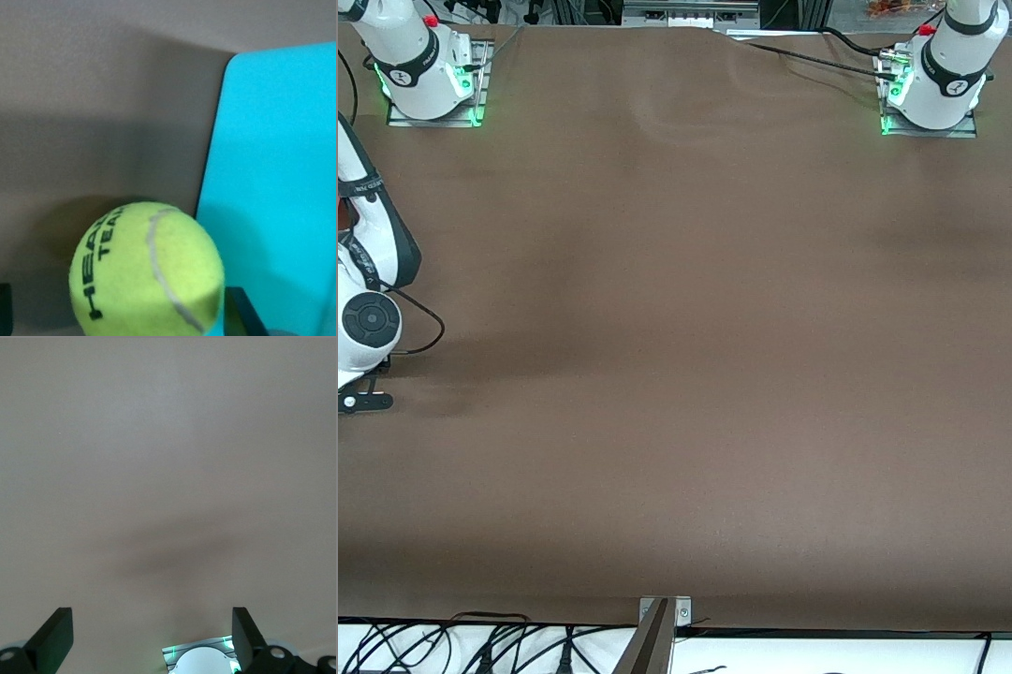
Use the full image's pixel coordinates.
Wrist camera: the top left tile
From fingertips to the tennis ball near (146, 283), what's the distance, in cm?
Around 3.7 cm.

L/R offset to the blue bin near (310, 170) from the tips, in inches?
3.2 in to the right.

